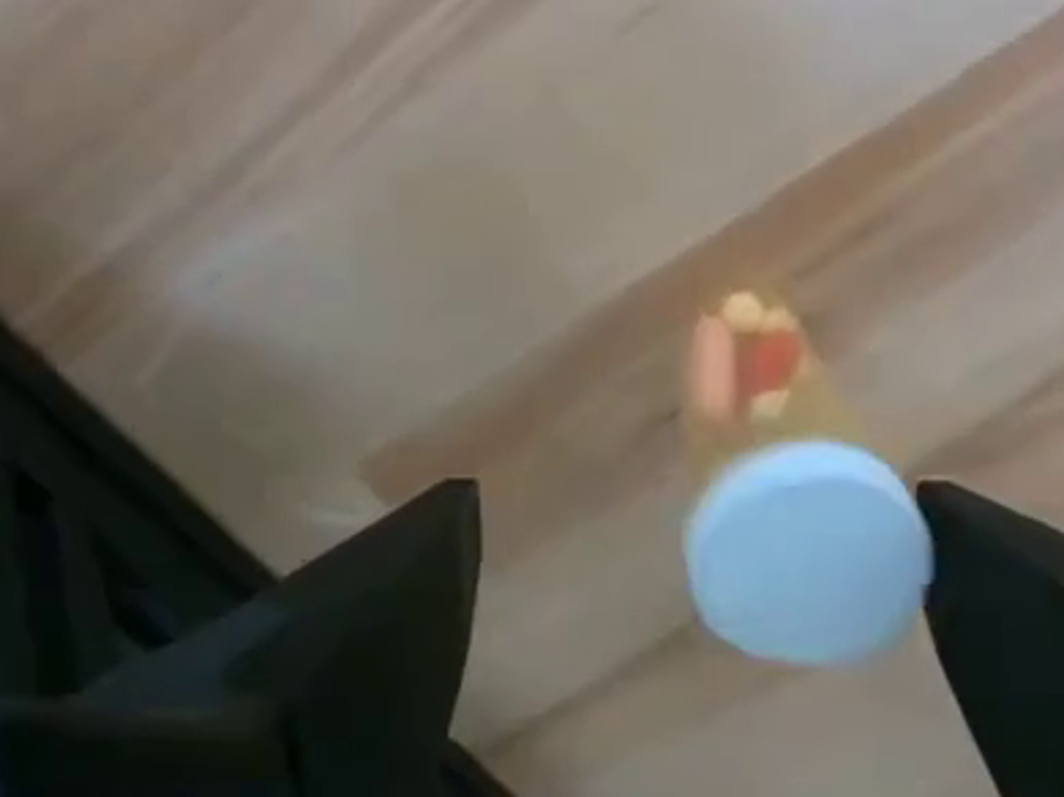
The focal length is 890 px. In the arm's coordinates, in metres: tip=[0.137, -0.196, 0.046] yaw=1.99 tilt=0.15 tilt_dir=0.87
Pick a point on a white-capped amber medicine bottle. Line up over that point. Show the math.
White-capped amber medicine bottle: pixel (808, 547)
Where the gripper would land: (700, 517)
Error right in the image ≈ 0.010 m
Error up in the image ≈ 0.007 m (as if seen from straight overhead; perspective puts the point's pixel below the landing spot)
Image right, in the arm's axes = (cos(yaw), sin(yaw)) = (cos(1.99), sin(1.99)) = (-0.407, 0.913)
Image up, in the arm's axes = (-sin(yaw), cos(yaw)) = (-0.913, -0.407)
Move = error right × image right + error up × image up = 0.010 × (-0.407, 0.913) + 0.007 × (-0.913, -0.407) = (-0.010, 0.006) m
Target = tip + move = (0.137, -0.196) + (-0.010, 0.006) = (0.127, -0.190) m
Distance to move = √((-0.010)² + 0.006²) = 0.012 m
Lined up before the move (within 0.02 m)? 0.012 < 0.02, so yes
